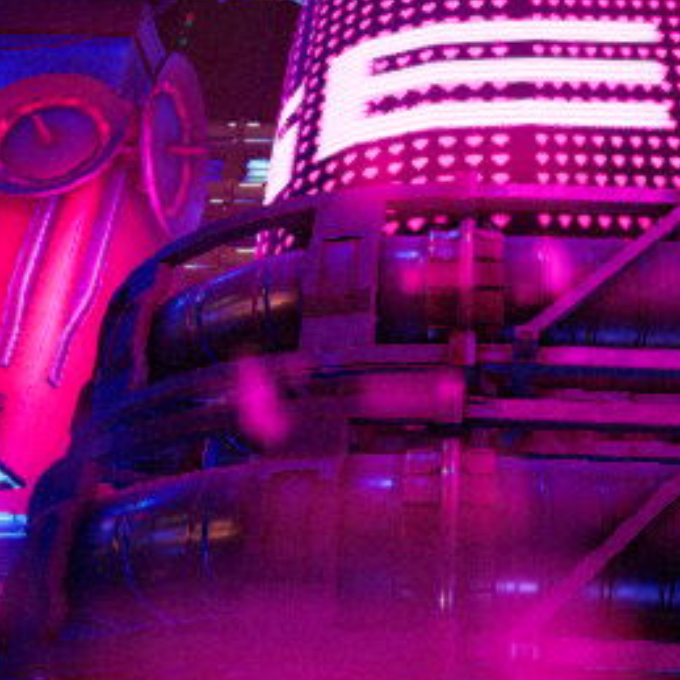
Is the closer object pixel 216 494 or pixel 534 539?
pixel 534 539

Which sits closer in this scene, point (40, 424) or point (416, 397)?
point (416, 397)

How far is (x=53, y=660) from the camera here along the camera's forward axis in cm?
754

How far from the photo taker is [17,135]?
22.6m

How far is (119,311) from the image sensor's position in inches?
447

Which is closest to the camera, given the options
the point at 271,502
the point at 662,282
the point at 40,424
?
the point at 271,502

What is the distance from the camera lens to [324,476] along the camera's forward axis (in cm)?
688

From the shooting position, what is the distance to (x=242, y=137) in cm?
5127

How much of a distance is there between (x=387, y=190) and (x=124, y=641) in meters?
4.91

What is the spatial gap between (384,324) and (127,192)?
740 inches

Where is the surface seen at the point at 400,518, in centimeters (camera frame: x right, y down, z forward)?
(52, 144, 680)

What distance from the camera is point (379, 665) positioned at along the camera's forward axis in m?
6.20

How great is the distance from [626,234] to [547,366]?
3164 mm

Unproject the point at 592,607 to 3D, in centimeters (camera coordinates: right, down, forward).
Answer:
(207, 217, 666)

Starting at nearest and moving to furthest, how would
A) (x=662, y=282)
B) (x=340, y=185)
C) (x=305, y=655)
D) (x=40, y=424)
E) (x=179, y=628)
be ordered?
1. (x=305, y=655)
2. (x=662, y=282)
3. (x=179, y=628)
4. (x=340, y=185)
5. (x=40, y=424)

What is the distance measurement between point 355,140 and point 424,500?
6.28 m

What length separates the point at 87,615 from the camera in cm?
843

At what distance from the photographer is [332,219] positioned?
8833 mm

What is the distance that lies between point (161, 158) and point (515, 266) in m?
17.8

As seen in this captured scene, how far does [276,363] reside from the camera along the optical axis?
8.19 meters

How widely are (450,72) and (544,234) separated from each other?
309 cm

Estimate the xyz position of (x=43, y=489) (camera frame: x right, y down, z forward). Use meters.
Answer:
(-3.16, 1.62, 9.57)

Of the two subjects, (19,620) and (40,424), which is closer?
(19,620)
